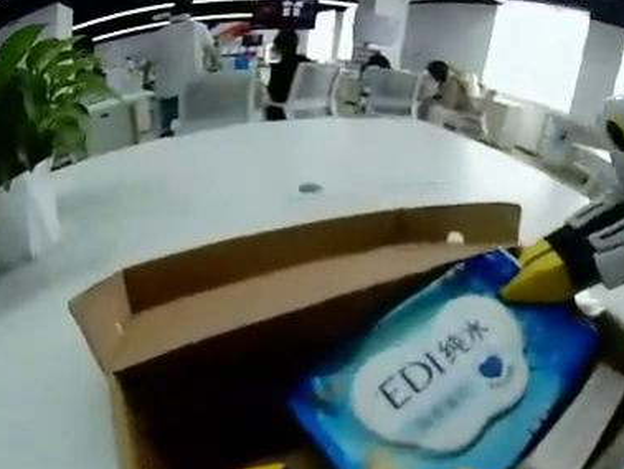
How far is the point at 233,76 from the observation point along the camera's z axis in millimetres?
1880

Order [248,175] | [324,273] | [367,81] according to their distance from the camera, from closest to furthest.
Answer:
[324,273] < [248,175] < [367,81]

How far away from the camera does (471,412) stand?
0.483 feet

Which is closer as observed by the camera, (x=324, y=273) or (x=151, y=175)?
(x=324, y=273)

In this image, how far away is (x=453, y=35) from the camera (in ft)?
15.20

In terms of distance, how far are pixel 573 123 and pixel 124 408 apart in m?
4.87

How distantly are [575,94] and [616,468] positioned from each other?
4.83 m

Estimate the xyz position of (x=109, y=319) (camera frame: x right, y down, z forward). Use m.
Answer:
(-0.129, 0.045, 0.188)

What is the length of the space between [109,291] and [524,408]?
273mm

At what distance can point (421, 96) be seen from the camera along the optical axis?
310.6 cm

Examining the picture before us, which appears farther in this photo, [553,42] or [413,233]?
[553,42]

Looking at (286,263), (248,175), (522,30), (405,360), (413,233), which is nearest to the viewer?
(405,360)

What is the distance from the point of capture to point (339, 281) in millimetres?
226

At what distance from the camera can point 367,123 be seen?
110.3cm

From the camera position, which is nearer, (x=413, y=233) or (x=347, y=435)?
(x=347, y=435)

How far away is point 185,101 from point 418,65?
15.719 feet

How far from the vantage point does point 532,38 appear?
3.60 metres

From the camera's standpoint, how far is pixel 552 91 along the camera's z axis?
3577 millimetres

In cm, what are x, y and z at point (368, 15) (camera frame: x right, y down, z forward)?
(45.1, -227.1, 303.6)

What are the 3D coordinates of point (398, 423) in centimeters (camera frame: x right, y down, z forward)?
(4.1, 9.2, 15.0)

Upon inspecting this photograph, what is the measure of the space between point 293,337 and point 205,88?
2037 mm

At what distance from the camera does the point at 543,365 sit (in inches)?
6.18

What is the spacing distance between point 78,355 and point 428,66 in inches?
138.57
